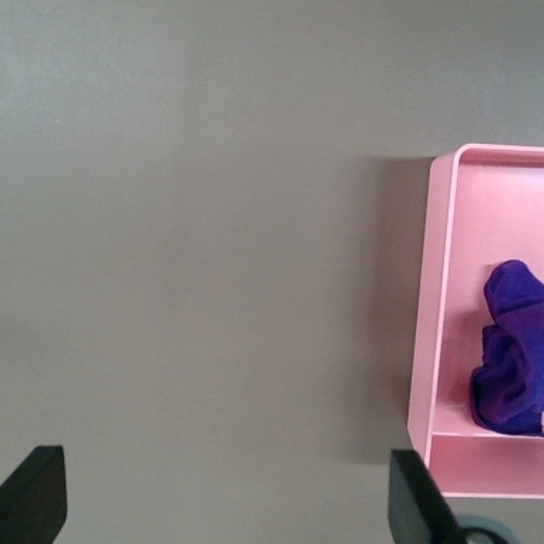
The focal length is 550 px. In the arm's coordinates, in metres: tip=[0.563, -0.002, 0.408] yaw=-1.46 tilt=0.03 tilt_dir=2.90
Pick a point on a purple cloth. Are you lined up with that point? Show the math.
Purple cloth: pixel (514, 386)
Spot straight below the gripper: (260, 260)
Gap right in the picture: about 0.241 m
Gap up in the picture: about -0.113 m
Picture right, in the arm's axes = (cos(yaw), sin(yaw)) = (cos(-1.46), sin(-1.46)) = (0.111, -0.994)
Picture up, in the arm's axes = (-sin(yaw), cos(yaw)) = (0.994, 0.111)
Move = gap right * picture right + gap up * picture up = 0.241 * (0.111, -0.994) + (-0.113) * (0.994, 0.111) = (-0.086, -0.252) m
Target = tip + move = (0.563, -0.002) + (-0.086, -0.252) = (0.477, -0.254) m
Distance to move = sqrt((-0.086)^2 + (-0.252)^2) = 0.266 m
Lined up (within 0.02 m)? 0.266 >= 0.02, so no
